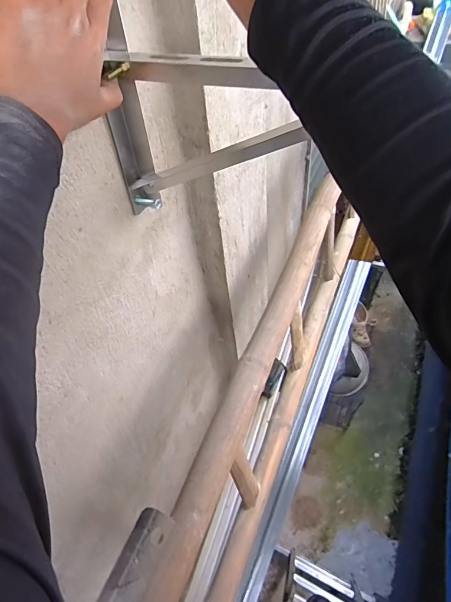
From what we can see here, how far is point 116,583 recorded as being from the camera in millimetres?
359

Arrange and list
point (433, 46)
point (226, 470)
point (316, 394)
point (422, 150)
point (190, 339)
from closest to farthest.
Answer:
point (422, 150) → point (226, 470) → point (190, 339) → point (316, 394) → point (433, 46)

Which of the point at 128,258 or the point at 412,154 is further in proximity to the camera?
the point at 128,258

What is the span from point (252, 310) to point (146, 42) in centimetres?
68.5

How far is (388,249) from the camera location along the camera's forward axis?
0.884 feet

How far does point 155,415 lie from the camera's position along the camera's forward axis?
29.78 inches

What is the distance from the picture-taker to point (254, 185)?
79.2 cm

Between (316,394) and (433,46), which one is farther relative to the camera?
(433,46)

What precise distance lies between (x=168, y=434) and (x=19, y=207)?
695 mm

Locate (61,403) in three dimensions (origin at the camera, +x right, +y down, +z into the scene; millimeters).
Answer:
(-210, 131, 491)

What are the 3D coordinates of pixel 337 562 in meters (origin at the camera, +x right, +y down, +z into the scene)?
(0.600, 1.400, 2.066)

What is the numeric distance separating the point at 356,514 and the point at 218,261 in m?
2.11

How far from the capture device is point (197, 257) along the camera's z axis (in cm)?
75.3

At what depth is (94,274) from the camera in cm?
47.9

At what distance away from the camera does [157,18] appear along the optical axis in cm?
44.8

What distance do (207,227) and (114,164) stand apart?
0.27m

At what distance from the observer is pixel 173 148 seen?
56.0 cm

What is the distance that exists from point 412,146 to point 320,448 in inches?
96.69

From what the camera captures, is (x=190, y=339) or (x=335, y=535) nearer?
(x=190, y=339)

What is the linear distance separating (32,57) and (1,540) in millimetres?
315

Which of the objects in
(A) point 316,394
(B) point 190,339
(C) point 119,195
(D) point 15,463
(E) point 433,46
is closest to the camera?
(D) point 15,463

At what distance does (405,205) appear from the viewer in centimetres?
23.5

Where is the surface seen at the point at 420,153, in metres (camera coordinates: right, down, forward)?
(0.117, -0.089, 0.223)
